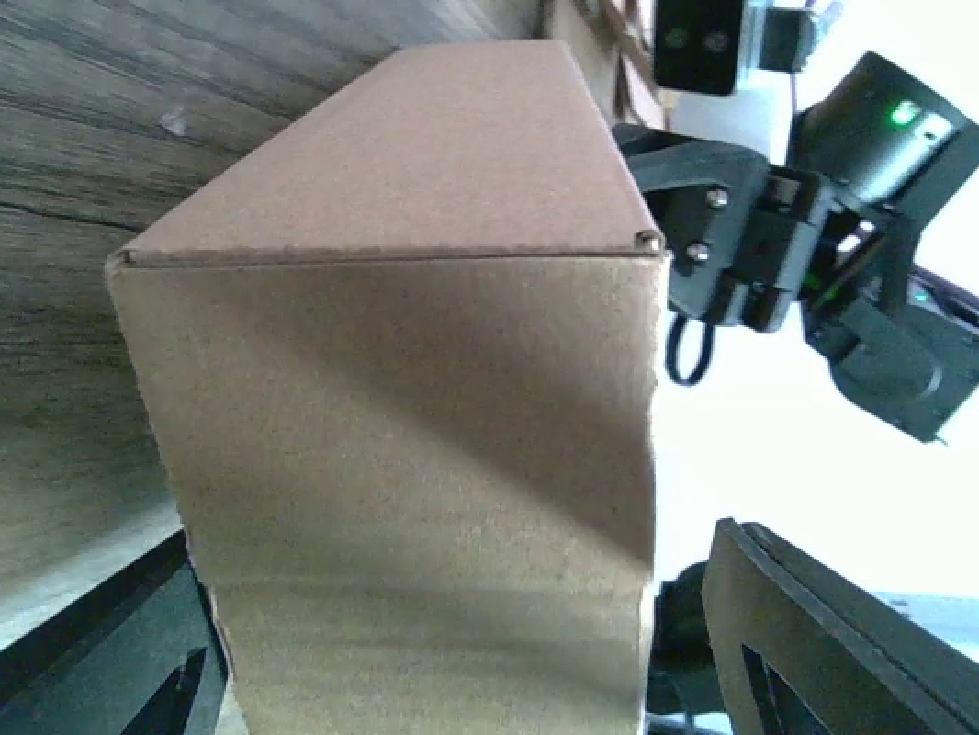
[INFO] the box at (388,326) side-to-side offset: 0.8 cm to the left.
